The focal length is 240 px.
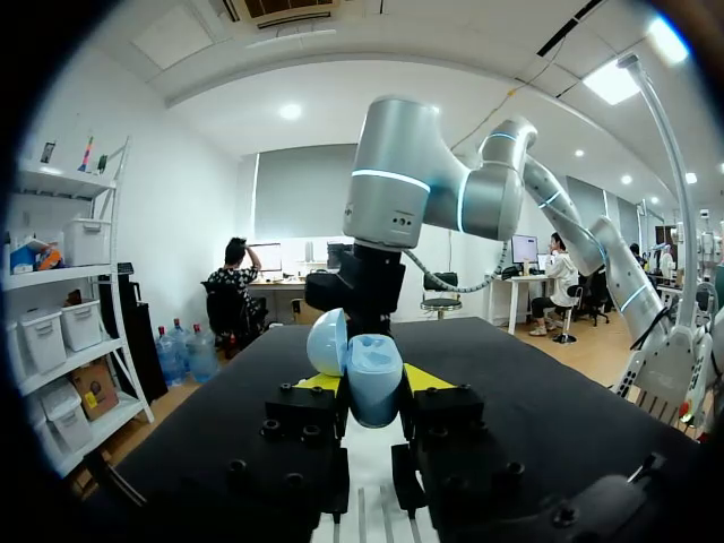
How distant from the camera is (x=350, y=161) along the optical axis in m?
2.811

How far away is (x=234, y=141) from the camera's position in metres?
2.227

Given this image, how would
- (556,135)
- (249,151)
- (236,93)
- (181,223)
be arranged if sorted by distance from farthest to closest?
(249,151), (556,135), (181,223), (236,93)

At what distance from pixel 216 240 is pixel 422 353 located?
2.770 m

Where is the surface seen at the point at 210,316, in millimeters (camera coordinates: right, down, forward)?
(-1429, 352, 1728)

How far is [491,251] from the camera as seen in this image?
8.731 feet

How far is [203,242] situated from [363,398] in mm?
2759

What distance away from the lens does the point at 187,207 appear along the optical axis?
1.787 metres

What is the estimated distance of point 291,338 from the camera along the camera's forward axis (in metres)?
0.596

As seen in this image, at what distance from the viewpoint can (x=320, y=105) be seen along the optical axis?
1.877 metres

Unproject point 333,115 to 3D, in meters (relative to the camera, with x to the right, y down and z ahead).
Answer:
(-0.424, -1.694, 2.084)

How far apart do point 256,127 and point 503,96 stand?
2584mm

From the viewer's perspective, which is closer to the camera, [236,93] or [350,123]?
[236,93]

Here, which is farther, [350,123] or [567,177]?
[567,177]

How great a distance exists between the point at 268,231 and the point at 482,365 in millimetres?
2920

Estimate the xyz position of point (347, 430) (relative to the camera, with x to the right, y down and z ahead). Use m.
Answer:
(-0.030, 0.184, 0.241)

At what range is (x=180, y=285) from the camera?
5.680 ft

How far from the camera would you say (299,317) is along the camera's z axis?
59.56 inches

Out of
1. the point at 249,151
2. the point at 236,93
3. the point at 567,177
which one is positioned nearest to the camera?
the point at 236,93

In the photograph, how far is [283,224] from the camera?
9.127 ft

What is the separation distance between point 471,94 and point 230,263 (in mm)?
2736

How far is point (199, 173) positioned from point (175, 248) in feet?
2.922

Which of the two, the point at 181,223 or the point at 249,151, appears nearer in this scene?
the point at 181,223
